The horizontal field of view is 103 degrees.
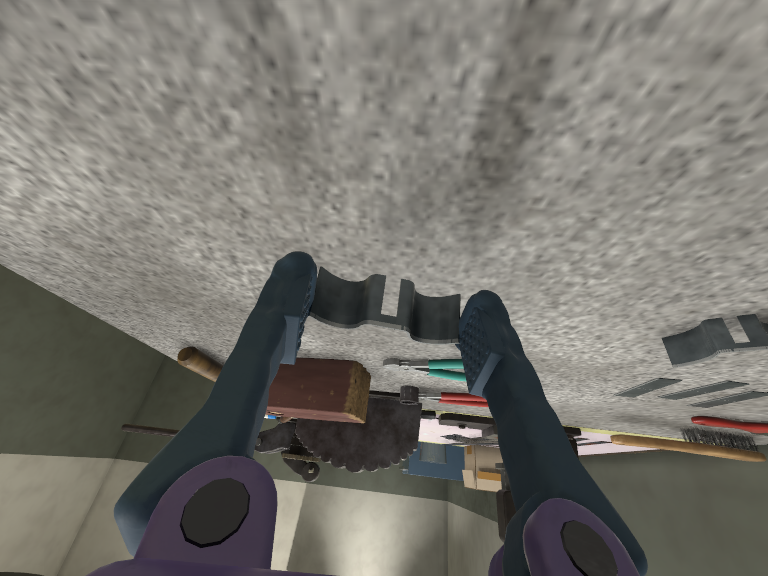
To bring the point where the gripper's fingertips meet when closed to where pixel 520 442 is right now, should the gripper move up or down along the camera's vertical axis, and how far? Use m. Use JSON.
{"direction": "down", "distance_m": 0.035}

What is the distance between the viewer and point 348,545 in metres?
2.725

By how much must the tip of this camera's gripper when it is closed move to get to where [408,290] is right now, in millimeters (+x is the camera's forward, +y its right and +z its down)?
(1, 8, -5)

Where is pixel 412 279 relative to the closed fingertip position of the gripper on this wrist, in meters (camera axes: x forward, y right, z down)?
(0.071, 0.017, -0.012)

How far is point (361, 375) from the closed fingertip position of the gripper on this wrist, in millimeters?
269

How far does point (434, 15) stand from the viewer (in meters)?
0.088

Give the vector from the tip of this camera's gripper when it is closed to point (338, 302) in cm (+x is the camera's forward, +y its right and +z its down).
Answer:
(0.6, -2.4, 0.1)

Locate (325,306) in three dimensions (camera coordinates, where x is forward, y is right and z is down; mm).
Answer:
(137, -26, 8)

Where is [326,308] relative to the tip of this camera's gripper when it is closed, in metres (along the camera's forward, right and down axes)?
(0.001, -0.029, 0.003)

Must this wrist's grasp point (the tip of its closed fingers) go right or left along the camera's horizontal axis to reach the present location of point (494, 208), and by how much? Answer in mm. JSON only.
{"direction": "right", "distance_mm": 51}

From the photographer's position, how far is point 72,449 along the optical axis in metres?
2.604

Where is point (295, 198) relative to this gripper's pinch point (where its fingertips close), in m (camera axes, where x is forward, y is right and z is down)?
(0.019, -0.048, -0.051)

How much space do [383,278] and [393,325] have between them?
22mm

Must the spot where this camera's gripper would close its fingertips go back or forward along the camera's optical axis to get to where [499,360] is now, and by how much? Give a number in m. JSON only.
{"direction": "back", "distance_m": 0.032}

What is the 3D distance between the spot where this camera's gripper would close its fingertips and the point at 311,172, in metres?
0.069

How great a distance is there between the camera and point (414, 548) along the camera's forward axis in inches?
107.23

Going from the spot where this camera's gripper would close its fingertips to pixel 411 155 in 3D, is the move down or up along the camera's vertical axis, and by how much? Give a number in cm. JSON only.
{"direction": "up", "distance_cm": 6.1}

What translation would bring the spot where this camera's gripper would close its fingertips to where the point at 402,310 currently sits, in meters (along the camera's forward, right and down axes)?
(-0.004, 0.005, 0.004)

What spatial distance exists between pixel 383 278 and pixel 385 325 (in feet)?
0.072

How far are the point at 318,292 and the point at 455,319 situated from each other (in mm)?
63
